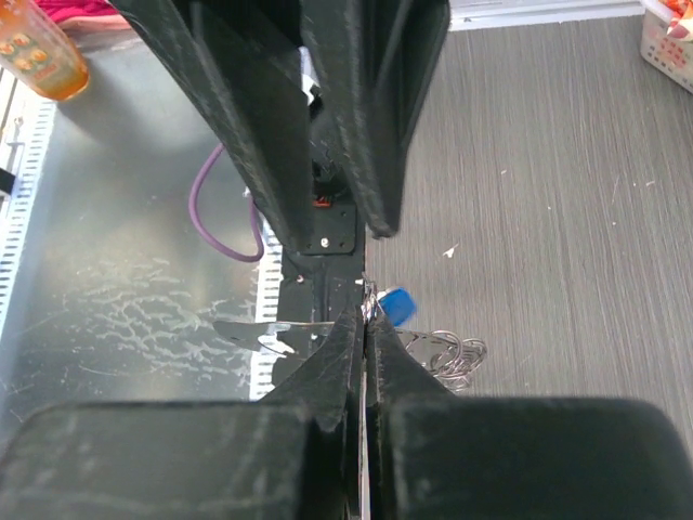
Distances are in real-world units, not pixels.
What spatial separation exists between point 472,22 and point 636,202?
1.076 feet

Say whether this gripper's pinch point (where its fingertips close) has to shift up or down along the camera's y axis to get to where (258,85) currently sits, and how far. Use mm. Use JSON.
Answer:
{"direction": "up", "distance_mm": 71}

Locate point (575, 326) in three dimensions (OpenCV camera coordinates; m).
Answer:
(0.247, 0.072, 0.488)

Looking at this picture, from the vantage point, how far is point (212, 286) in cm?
58.0

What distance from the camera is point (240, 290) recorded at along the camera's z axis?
57.1cm

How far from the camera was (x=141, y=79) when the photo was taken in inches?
27.77

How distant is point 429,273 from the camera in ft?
1.76

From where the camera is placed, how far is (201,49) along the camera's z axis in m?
0.12

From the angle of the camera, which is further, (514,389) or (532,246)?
(532,246)

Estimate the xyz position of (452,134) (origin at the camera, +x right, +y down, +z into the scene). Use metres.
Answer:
(0.134, -0.158, 0.586)

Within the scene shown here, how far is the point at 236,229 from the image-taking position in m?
0.60

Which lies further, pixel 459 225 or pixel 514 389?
pixel 459 225

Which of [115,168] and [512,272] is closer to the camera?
[512,272]

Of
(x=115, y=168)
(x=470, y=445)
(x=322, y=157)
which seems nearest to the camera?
(x=470, y=445)

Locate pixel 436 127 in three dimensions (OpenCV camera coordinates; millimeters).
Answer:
(116, -169, 593)

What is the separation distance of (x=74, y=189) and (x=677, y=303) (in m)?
0.77

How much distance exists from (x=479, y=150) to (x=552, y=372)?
0.906ft

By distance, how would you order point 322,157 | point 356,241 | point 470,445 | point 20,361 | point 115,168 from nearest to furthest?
point 470,445 → point 322,157 → point 356,241 → point 20,361 → point 115,168

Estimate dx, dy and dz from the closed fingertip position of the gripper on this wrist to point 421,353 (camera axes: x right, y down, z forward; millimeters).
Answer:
(77, 83, 361)

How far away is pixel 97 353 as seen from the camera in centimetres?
58.1

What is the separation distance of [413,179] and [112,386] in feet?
1.43

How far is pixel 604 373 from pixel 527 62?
0.40 m

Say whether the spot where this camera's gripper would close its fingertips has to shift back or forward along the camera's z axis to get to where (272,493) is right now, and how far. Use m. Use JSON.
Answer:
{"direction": "back", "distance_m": 0.115}

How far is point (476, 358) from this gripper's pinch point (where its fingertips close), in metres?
0.38

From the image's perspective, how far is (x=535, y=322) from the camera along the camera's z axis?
1.631 ft

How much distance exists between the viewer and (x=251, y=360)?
0.54 meters

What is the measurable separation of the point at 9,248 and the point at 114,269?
6.55 inches
